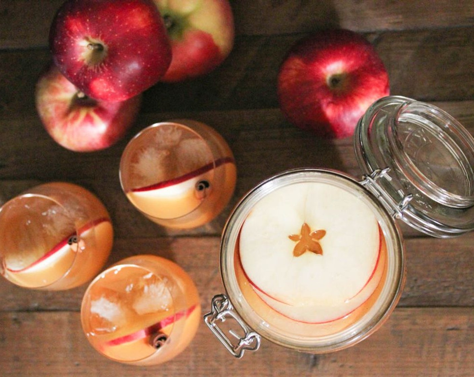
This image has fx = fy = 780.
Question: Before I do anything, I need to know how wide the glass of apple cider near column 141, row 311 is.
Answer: 8 cm

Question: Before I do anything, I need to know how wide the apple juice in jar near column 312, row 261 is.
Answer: 10 cm

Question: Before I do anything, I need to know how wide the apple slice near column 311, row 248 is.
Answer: 7 cm

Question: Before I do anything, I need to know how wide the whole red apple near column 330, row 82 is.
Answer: 7 cm

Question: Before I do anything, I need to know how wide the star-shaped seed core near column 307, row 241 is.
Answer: 2 cm

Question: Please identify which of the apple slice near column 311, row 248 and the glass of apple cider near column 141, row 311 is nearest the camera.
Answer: the apple slice

